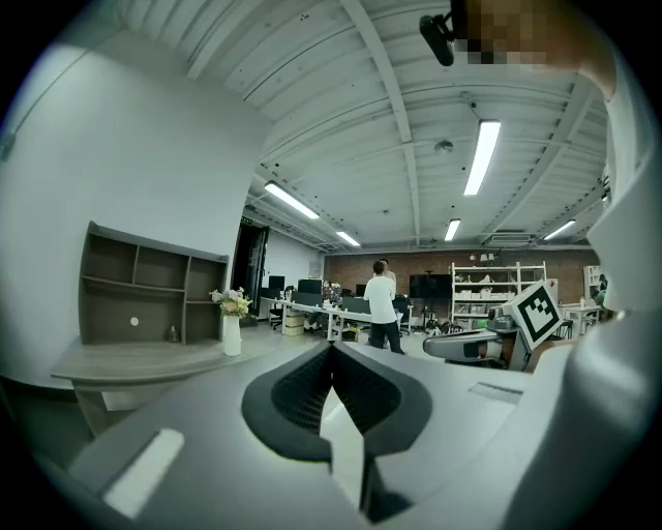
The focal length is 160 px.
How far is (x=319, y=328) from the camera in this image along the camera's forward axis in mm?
3808

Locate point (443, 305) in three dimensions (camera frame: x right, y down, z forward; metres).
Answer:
(3.411, 1.241, 4.012)

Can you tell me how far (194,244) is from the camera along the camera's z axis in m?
0.848

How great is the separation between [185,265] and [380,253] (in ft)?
16.964

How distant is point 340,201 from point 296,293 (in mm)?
2134

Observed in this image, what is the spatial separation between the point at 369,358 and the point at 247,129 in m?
1.876

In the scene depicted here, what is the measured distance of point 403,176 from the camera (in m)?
2.101

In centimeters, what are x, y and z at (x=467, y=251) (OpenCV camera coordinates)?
(430.9, -43.3, 396.4)

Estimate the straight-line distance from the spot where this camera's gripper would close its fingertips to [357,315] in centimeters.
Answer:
249.2

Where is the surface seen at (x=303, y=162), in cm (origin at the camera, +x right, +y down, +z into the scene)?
(-38.4, -150.7, 202.5)

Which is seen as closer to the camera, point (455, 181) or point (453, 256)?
point (455, 181)

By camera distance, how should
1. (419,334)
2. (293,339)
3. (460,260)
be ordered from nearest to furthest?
(293,339) → (419,334) → (460,260)

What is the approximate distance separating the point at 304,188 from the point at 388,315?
100.60 inches

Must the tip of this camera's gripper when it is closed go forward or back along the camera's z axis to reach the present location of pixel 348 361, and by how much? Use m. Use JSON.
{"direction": "back", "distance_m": 0.027}

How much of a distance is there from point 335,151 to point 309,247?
13.781 ft

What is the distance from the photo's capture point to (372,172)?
6.979ft

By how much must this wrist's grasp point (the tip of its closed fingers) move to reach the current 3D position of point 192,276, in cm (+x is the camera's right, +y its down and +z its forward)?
(-90.9, 2.7, 72.1)

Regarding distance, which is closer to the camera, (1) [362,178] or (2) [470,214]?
(1) [362,178]

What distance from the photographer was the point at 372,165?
197.7cm

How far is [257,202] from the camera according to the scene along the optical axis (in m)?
2.863

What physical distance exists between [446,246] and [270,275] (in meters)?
5.491

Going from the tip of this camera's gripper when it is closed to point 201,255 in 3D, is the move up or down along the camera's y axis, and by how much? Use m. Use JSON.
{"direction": "up", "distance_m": 0.115}

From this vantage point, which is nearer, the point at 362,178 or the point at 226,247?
the point at 226,247

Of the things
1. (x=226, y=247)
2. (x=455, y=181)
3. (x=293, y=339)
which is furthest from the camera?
(x=293, y=339)

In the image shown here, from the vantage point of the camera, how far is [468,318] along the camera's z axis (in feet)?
10.201

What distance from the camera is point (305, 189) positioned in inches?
107.26

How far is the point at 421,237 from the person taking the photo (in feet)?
13.835
